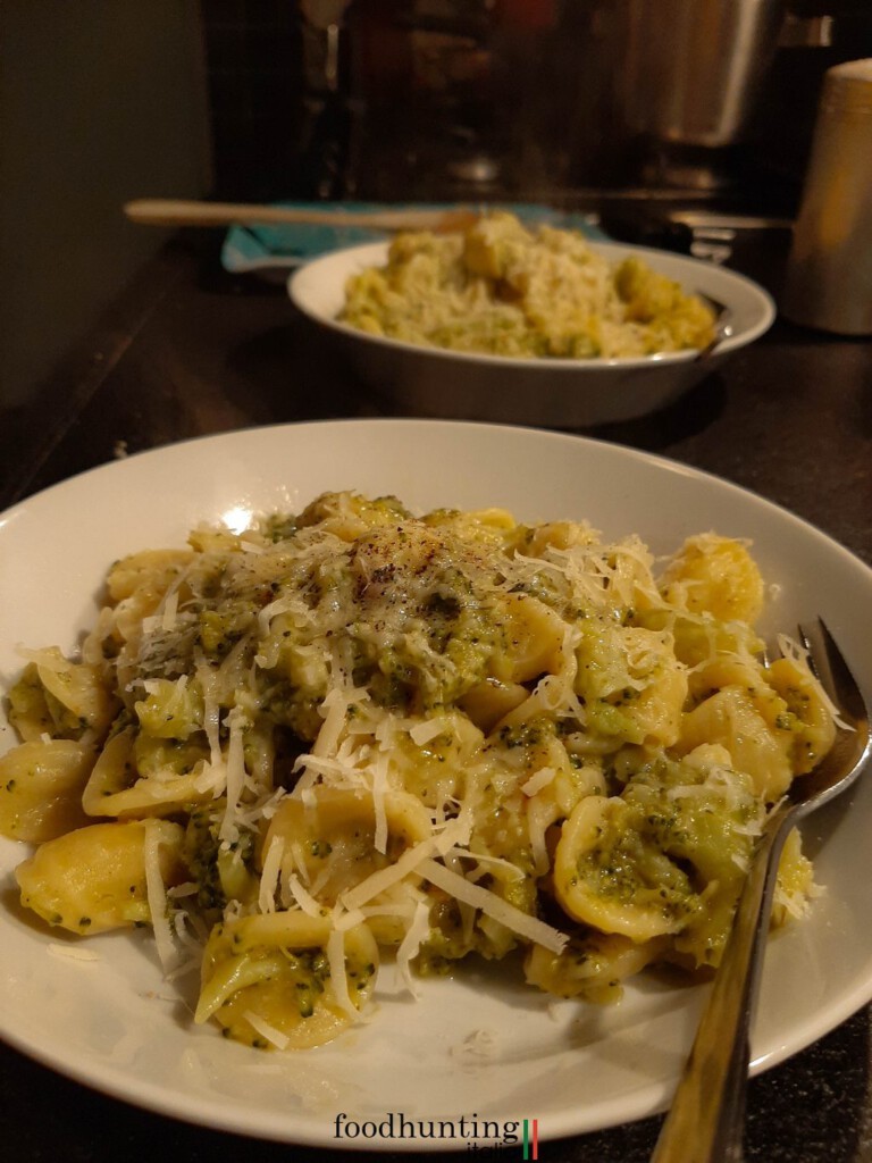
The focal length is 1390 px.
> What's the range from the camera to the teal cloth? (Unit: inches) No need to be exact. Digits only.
37
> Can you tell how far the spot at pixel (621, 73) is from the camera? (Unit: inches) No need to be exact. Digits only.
41
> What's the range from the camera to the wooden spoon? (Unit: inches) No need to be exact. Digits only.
33
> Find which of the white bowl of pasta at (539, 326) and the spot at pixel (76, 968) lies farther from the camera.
white bowl of pasta at (539, 326)
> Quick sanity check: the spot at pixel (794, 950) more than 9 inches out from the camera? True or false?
True.
